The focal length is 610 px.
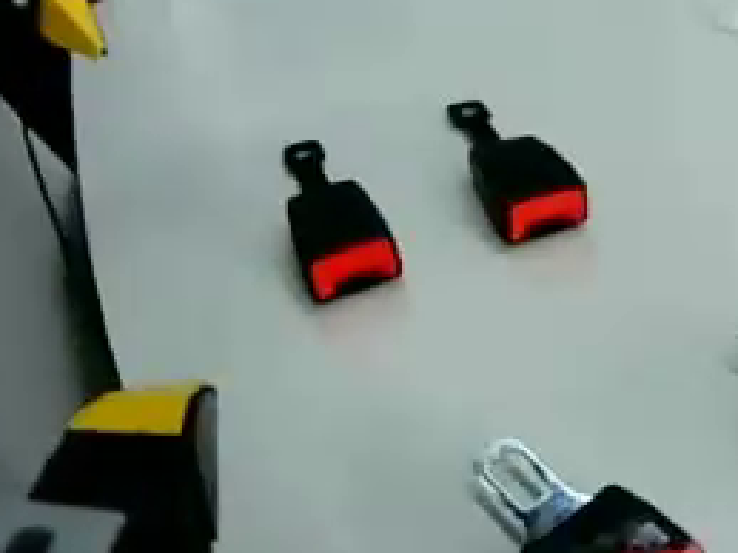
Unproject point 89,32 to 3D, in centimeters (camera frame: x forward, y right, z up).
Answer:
(25.2, -14.0, 10.4)

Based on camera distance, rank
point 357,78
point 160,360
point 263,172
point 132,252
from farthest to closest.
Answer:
1. point 357,78
2. point 263,172
3. point 132,252
4. point 160,360

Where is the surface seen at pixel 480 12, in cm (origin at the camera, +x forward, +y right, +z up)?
(58.3, 11.1, 27.6)

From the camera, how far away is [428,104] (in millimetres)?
452

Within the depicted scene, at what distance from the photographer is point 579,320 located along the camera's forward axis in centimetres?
27.9

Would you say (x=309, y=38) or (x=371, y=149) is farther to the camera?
(x=309, y=38)

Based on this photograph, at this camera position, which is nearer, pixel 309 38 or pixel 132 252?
pixel 132 252

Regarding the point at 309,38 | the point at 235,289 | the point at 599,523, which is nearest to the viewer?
the point at 599,523

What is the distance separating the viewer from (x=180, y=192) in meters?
0.411

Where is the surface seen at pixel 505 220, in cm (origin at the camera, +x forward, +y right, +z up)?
(31.7, 7.3, 3.0)

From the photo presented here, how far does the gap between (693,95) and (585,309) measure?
0.249 meters

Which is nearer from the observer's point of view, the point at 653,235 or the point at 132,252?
the point at 653,235

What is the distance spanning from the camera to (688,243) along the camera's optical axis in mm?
298

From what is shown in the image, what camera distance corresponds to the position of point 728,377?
0.771ft

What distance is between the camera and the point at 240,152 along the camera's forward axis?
17.23 inches

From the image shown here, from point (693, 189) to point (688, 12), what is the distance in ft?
1.076

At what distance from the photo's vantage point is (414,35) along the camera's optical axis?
556 millimetres

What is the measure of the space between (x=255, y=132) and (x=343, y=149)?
0.274 feet

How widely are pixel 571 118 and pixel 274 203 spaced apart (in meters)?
0.219

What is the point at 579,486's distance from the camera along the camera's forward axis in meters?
0.220

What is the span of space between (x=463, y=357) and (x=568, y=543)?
0.366ft

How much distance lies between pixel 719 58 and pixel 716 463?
0.403 m

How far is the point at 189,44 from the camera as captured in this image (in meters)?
0.630
